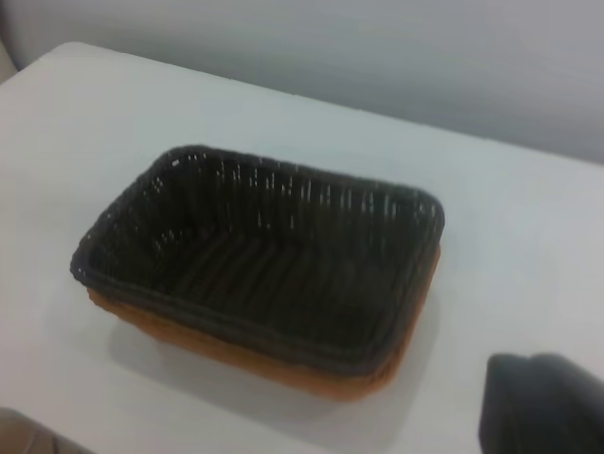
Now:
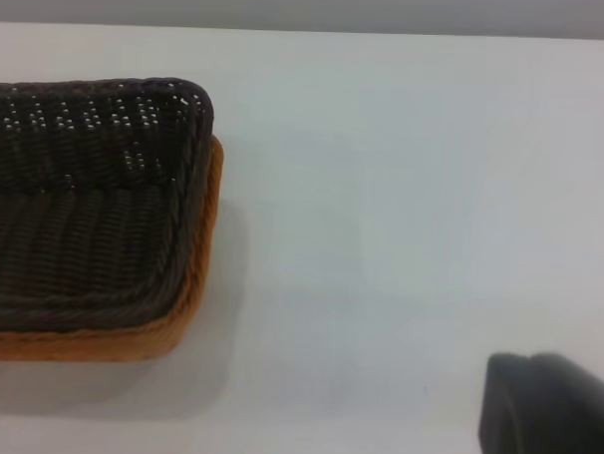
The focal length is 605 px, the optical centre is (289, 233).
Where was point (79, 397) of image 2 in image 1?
[281, 416]
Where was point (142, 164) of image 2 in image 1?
[370, 244]
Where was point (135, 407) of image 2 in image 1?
[320, 440]
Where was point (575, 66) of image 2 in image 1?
out of view
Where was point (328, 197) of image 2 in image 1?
[525, 312]
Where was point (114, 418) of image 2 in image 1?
[303, 443]
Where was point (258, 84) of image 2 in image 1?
[483, 194]
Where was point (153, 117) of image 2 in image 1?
[393, 214]
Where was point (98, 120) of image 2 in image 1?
[350, 205]
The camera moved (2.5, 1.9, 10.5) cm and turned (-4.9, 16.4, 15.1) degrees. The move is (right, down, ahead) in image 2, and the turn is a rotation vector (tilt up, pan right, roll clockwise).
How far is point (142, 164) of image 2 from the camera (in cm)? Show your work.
In image 1: (370, 244)
Lens distortion: small
Corrected for the turn = (370, 244) rotated by (4.9, -16.4, -15.1) degrees = (191, 194)
Shift in x = 191 - 142 = 49 px
Pixels from centre = 191 - 289 = -98 px
Depth = (focal length × move right - pixels from centre × move ahead) / shift = (605 × 2.5 - (-98) × 10.5) / 49 = (1512.5 - (-1029)) / 49 = 2541.5 / 49 = 51.9 cm
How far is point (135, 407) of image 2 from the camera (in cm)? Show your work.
In image 1: (320, 440)
Lens distortion: small
Corrected for the turn = (320, 440) rotated by (4.9, -16.4, -15.1) degrees = (194, 394)
Shift in x = 194 - 135 = 59 px
Pixels from centre = 194 - 289 = -95 px
Depth = (focal length × move right - pixels from centre × move ahead) / shift = (605 × 2.5 - (-95) × 10.5) / 59 = (1512.5 - (-997.5)) / 59 = 2510 / 59 = 42.5 cm
